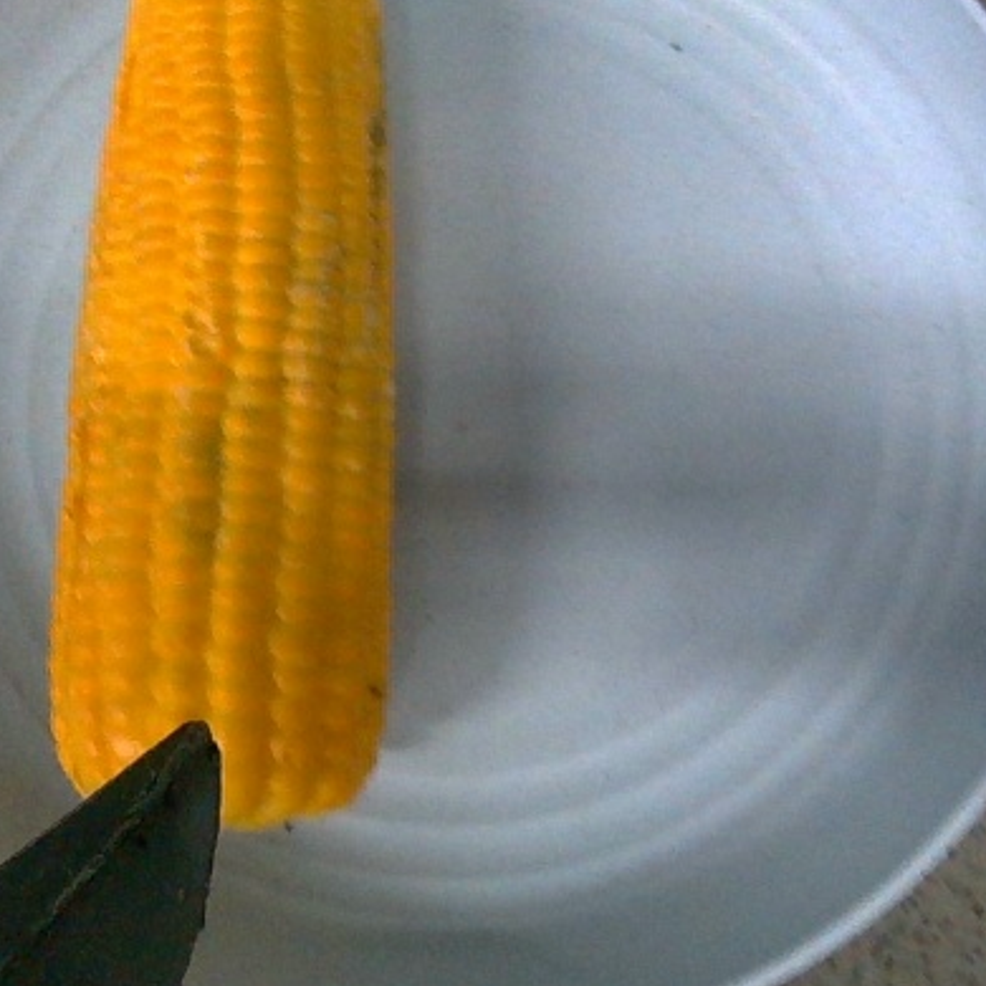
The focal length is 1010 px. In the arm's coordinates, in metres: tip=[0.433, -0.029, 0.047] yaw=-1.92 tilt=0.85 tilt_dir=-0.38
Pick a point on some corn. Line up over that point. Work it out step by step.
Corn: pixel (226, 514)
Spot straight below the gripper: (573, 791)
Error right in the image ≈ -0.052 m
Error up in the image ≈ 0.033 m
Image right, in the arm's axes = (cos(yaw), sin(yaw)) = (cos(-1.92), sin(-1.92)) = (-0.342, -0.940)
Image up, in the arm's axes = (-sin(yaw), cos(yaw)) = (0.940, -0.342)
Move = error right × image right + error up × image up = -0.052 × (-0.342, -0.940) + 0.033 × (0.940, -0.342) = (0.049, 0.038) m
Target = tip + move = (0.433, -0.029) + (0.049, 0.038) = (0.482, 0.009) m
Distance to move = √(0.049² + 0.038²) = 0.062 m
Lined up before moving (within 0.02 m)? 0.062 ≥ 0.02, so no
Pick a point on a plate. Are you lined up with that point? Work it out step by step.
Plate: pixel (759, 393)
Spot straight below the gripper: (573, 791)
Error right in the image ≈ 0.033 m
Error up in the image ≈ 0.072 m
Image right, in the arm's axes = (cos(yaw), sin(yaw)) = (cos(-1.92), sin(-1.92)) = (-0.342, -0.940)
Image up, in the arm's axes = (-sin(yaw), cos(yaw)) = (0.940, -0.342)
Move = error right × image right + error up × image up = 0.033 × (-0.342, -0.940) + 0.072 × (0.940, -0.342) = (0.056, -0.056) m
Target = tip + move = (0.433, -0.029) + (0.056, -0.056) = (0.489, -0.085) m
Distance to move = √(0.056² + (-0.056)²) = 0.079 m
Lined up (within 0.02 m)? 0.079 ≥ 0.02, so no
